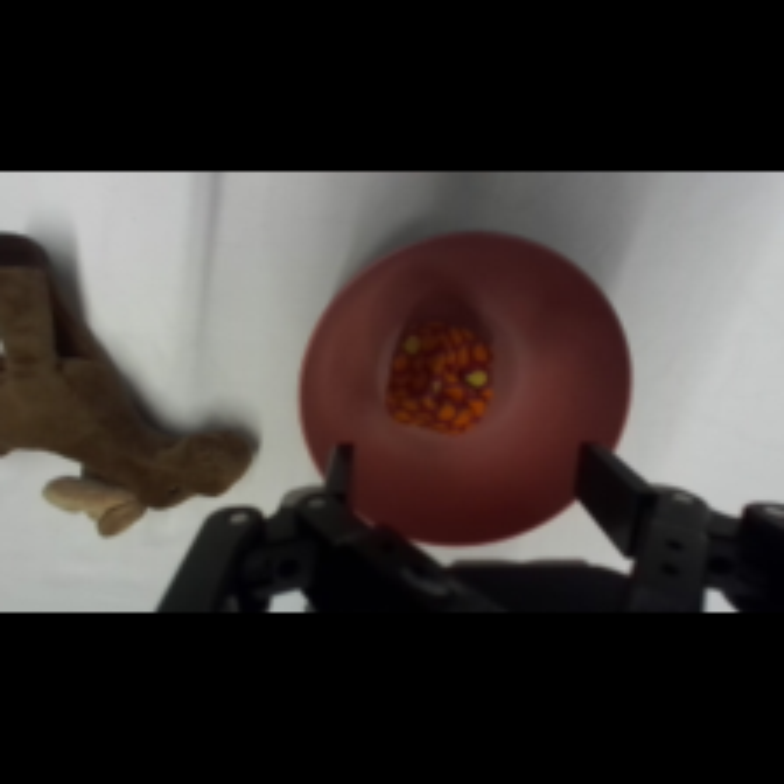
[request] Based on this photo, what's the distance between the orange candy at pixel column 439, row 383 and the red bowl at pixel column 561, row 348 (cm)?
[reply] About 7.6cm.
